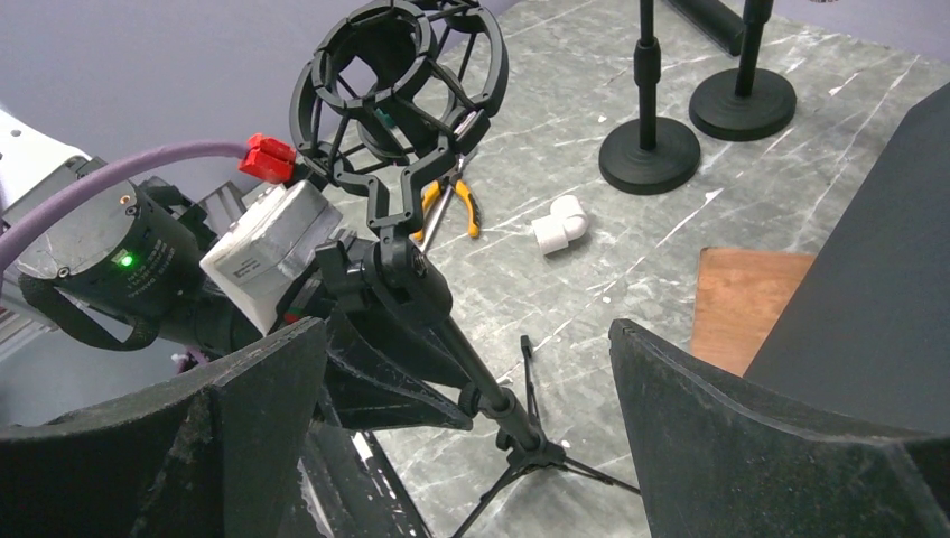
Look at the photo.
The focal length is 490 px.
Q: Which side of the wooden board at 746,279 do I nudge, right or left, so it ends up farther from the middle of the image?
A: left
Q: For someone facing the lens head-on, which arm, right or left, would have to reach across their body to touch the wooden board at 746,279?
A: right
